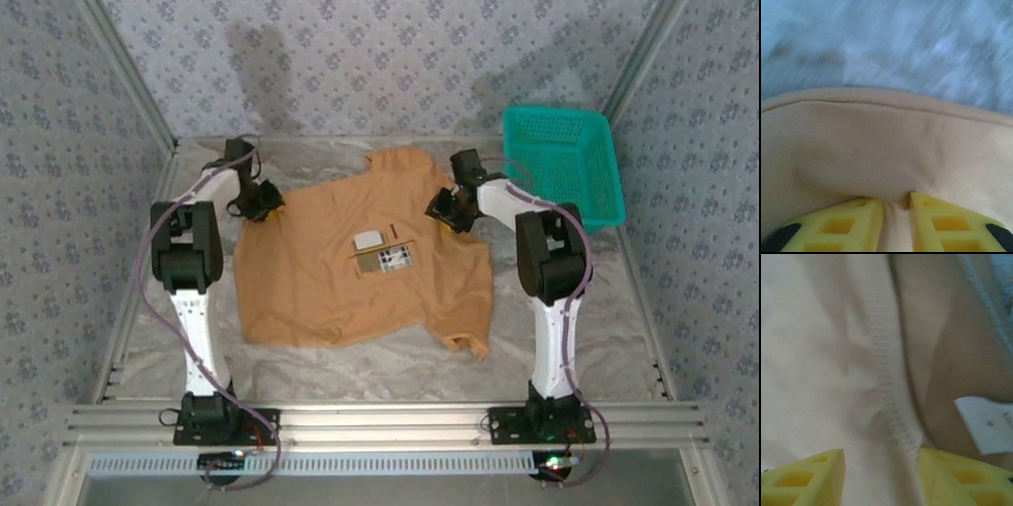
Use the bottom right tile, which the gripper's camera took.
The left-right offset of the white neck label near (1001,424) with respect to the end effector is 4.4 cm to the right.
